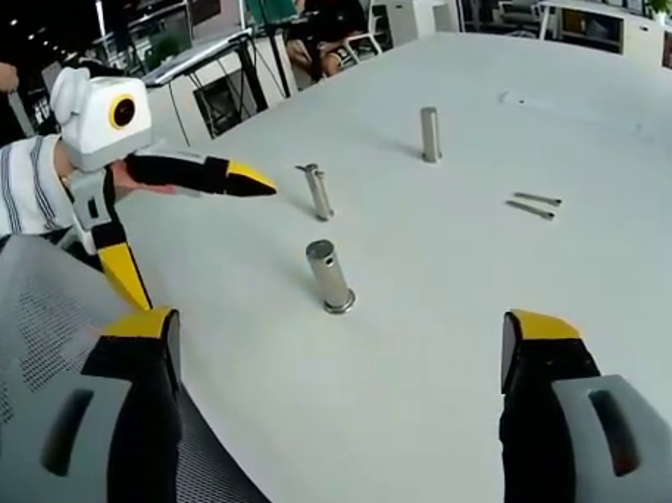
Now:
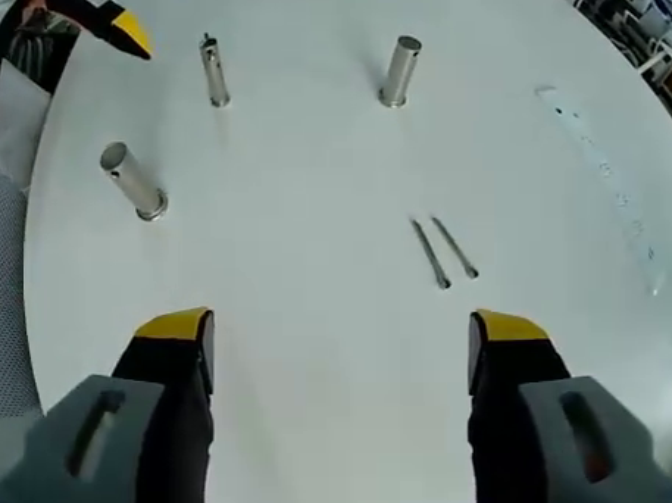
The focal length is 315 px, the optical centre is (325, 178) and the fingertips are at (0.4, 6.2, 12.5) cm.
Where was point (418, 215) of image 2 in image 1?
[507, 198]
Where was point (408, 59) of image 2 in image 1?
[433, 121]
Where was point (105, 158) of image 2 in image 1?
[317, 248]
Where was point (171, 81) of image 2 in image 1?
[268, 221]
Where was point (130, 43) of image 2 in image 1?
[254, 185]
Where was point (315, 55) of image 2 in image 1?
[361, 158]
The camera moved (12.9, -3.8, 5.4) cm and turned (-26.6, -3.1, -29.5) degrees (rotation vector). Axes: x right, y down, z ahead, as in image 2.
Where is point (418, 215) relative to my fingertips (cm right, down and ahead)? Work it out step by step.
In image 1: (507, 198)
Lens distortion: too large to triangulate
Estimated depth ≈ 21.6 cm
Right of the camera ≈ 6.6 cm
Down from the camera ≈ 2.6 cm
From the fingertips = (right, down, depth) - fingertips = (6.6, 2.6, 21.6) - (0.4, 6.2, 12.5) = (6.2, -3.6, 9.1) cm
Between the fingers? no
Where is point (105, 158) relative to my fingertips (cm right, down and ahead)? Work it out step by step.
In image 1: (317, 248)
Lens distortion: too large to triangulate
Estimated depth ≈ 14.6 cm
Right of the camera ≈ -12.5 cm
Down from the camera ≈ -1.2 cm
From the fingertips = (right, down, depth) - fingertips = (-12.5, -1.2, 14.6) - (0.4, 6.2, 12.5) = (-12.9, -7.4, 2.1) cm
Between the fingers? no
